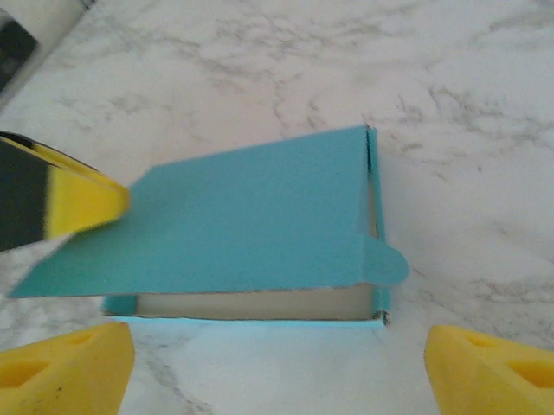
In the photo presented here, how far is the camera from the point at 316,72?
33.5 centimetres

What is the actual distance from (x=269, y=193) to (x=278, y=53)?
24.6cm

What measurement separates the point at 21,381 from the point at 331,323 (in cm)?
16.0

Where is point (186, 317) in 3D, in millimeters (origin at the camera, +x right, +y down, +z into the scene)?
(-65, 77, 243)

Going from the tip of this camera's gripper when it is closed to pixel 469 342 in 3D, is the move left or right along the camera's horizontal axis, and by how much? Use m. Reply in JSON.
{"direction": "right", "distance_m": 0.044}

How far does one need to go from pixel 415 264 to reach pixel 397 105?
138 mm

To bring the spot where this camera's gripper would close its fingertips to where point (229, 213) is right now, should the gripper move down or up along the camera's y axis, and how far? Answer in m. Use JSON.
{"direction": "up", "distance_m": 0.035}

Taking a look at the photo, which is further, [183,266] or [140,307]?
[140,307]

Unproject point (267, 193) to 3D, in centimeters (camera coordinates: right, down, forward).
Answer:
(-0.5, -1.0, 19.1)

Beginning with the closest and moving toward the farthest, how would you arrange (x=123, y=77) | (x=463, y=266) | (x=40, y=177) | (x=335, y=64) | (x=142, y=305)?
(x=40, y=177) → (x=463, y=266) → (x=142, y=305) → (x=335, y=64) → (x=123, y=77)

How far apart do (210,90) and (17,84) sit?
1.604ft

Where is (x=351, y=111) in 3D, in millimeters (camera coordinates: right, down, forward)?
(64, -84, 291)

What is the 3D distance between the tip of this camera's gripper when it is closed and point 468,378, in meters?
0.046

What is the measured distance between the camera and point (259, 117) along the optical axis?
331 mm

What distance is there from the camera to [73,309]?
29.4 cm

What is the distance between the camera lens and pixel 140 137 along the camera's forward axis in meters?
0.389

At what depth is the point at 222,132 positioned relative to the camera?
33.9cm

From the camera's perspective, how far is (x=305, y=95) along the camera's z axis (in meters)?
0.323

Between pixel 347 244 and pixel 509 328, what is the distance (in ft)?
0.368

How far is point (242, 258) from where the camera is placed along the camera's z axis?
0.483ft

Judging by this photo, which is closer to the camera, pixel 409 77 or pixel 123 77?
pixel 409 77

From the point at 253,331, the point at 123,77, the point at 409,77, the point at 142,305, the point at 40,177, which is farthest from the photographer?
the point at 123,77

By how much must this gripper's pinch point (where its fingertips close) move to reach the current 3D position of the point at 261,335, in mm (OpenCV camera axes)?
(-10, 45, 129)

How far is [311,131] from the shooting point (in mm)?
296

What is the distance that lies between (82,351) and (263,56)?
0.370 metres

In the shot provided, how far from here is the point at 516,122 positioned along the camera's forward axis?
23.1 centimetres

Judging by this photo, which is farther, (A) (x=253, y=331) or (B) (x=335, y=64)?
(B) (x=335, y=64)
